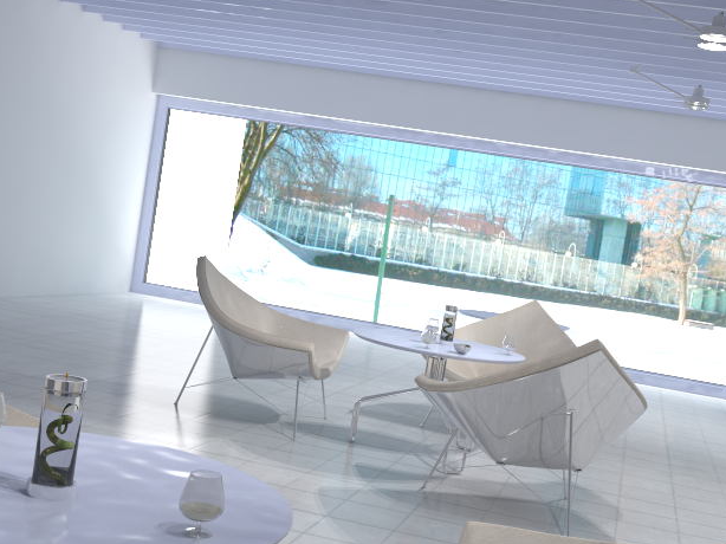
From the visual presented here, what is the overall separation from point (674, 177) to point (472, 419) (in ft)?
20.1

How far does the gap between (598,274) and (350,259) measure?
2.78 metres

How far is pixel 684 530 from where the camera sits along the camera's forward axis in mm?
4212

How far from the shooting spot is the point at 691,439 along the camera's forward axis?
664 centimetres

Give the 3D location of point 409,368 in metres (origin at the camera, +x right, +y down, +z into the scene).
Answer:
(0.36, 0.74, 8.07)

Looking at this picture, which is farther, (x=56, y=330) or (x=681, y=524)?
(x=56, y=330)

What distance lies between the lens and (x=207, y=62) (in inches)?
410

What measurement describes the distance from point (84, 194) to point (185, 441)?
5.63 metres

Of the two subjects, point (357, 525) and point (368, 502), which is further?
point (368, 502)

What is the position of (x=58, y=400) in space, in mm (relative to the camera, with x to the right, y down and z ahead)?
(-465, 197, 1635)

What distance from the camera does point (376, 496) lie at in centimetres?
406

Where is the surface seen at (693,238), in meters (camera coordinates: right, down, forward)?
(3.49, -0.36, 10.89)

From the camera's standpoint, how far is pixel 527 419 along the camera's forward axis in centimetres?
385

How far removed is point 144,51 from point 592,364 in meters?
7.61

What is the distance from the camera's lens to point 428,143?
393 inches

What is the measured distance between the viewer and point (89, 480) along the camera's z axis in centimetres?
178

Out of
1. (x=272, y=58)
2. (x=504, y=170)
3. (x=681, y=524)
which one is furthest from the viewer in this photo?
(x=504, y=170)

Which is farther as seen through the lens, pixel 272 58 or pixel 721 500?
pixel 272 58

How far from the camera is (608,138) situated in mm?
9401

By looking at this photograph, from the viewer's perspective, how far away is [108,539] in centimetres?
149

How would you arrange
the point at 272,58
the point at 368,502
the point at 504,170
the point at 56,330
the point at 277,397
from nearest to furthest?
1. the point at 368,502
2. the point at 277,397
3. the point at 56,330
4. the point at 272,58
5. the point at 504,170

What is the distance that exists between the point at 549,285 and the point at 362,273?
2.10 m

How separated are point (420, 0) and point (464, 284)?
5316 millimetres
